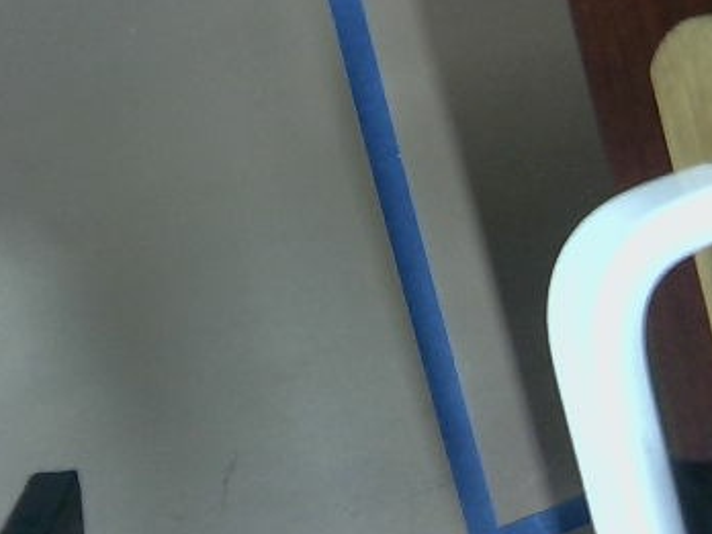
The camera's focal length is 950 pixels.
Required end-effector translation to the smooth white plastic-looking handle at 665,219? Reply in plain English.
4.0 cm to the right, 5.0 cm up and 2.1 cm back, gripper frame.

